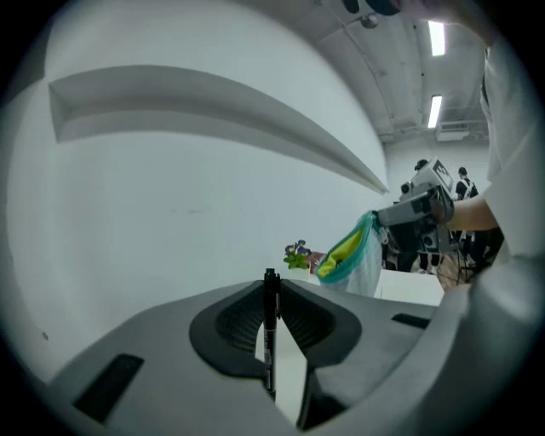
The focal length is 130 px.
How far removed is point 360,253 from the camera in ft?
0.463

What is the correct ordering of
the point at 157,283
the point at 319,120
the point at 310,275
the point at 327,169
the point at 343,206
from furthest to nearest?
the point at 343,206 → the point at 327,169 → the point at 319,120 → the point at 310,275 → the point at 157,283

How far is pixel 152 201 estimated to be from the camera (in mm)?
324

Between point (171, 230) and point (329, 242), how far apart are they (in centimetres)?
99.1

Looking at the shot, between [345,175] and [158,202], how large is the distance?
144.4 centimetres

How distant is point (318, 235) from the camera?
849mm

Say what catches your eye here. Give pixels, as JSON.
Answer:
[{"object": "pouch", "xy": [352, 253]}, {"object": "black pen", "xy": [271, 334]}]

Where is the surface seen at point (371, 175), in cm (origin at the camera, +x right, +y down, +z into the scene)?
(150.7, -63.7, 159.5)

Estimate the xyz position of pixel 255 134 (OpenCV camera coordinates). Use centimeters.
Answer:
(-7.7, -39.7, 54.8)

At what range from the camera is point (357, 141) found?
104.4 cm

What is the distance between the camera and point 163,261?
344 millimetres

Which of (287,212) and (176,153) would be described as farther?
(287,212)

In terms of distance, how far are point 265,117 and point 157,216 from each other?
2.063ft

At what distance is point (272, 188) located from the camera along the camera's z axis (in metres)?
0.615

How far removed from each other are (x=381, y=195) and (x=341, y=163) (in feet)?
9.457

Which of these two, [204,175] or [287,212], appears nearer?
[204,175]

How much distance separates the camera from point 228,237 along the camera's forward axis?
19.09 inches

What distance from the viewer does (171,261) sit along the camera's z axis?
1.180ft
